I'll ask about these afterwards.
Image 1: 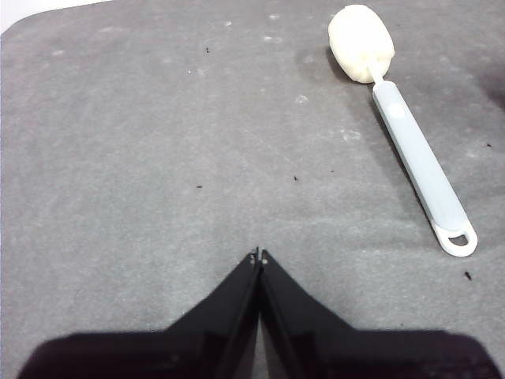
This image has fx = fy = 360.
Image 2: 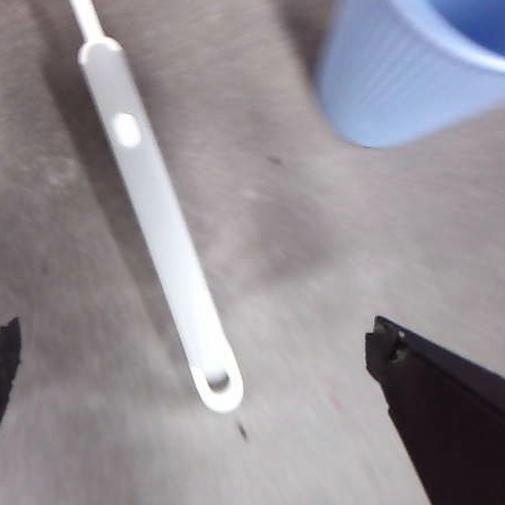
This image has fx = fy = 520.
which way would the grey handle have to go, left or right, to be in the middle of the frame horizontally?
right
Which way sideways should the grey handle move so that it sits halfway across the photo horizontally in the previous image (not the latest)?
left
